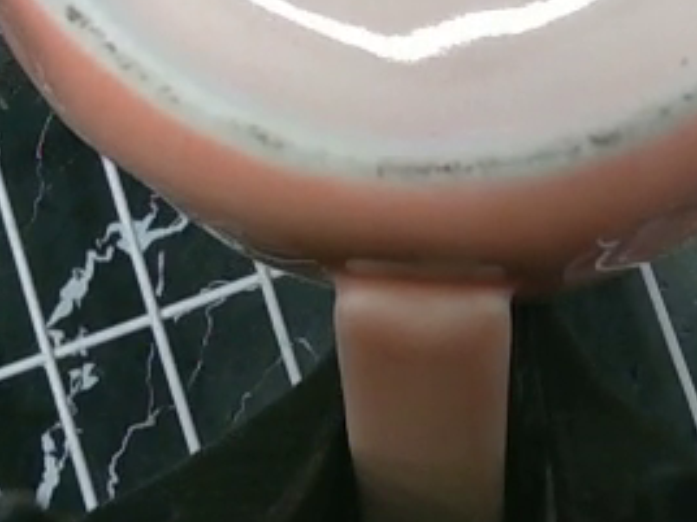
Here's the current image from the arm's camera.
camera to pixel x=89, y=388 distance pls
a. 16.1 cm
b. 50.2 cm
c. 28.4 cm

c. 28.4 cm

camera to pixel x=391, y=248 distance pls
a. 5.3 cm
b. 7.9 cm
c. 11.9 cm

b. 7.9 cm

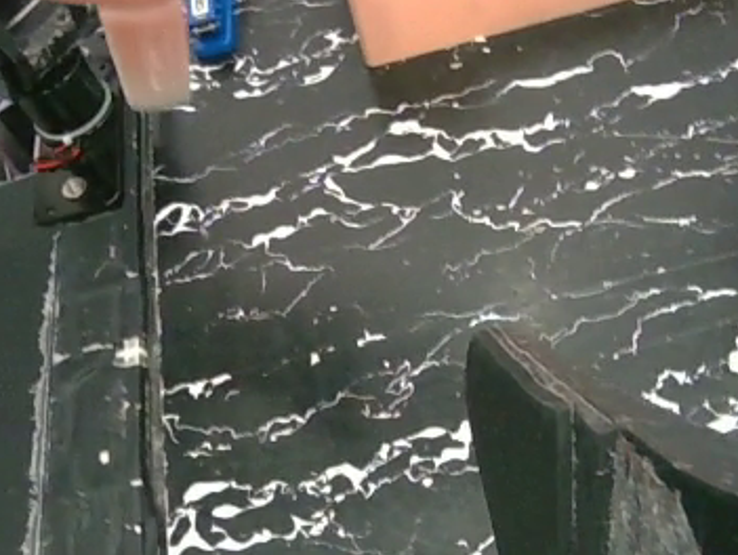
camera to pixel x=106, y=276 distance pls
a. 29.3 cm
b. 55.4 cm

b. 55.4 cm

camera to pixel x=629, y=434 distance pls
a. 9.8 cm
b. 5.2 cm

a. 9.8 cm

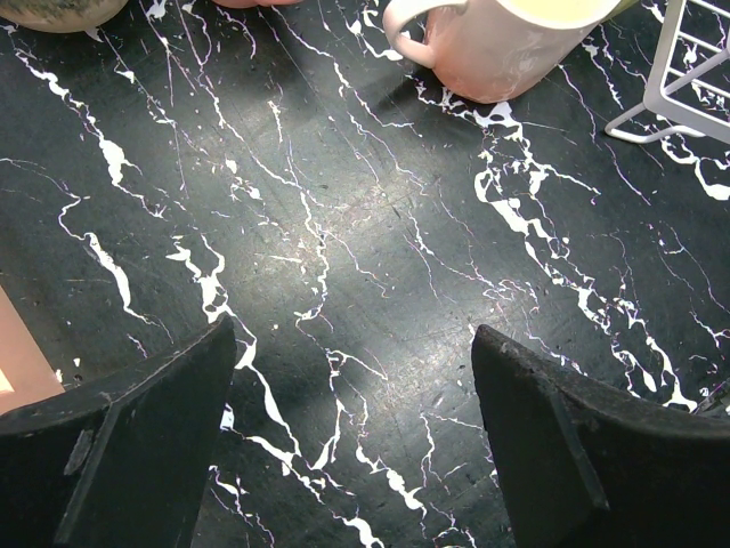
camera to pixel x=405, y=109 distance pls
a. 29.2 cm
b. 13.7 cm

a. 29.2 cm

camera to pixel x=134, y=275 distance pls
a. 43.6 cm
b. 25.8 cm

b. 25.8 cm

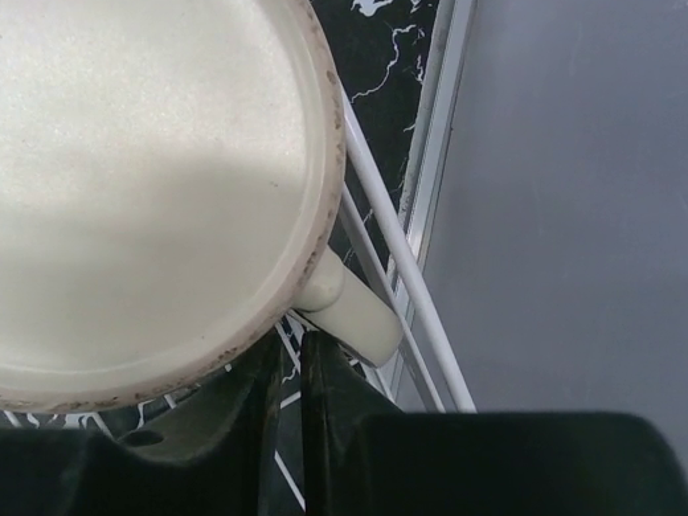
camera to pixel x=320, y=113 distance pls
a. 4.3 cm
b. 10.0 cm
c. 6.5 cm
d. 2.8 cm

b. 10.0 cm

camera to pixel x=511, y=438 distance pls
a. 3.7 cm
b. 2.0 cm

a. 3.7 cm

